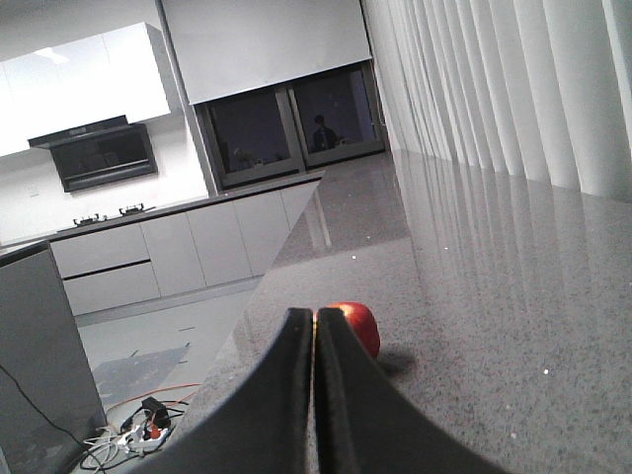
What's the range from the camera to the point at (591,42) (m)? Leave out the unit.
0.847

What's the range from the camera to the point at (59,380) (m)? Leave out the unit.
2.096

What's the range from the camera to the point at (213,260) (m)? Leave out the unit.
4.134

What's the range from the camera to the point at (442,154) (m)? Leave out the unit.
2.385

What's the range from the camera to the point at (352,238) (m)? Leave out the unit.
1.098

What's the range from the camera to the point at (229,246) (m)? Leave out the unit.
4.090

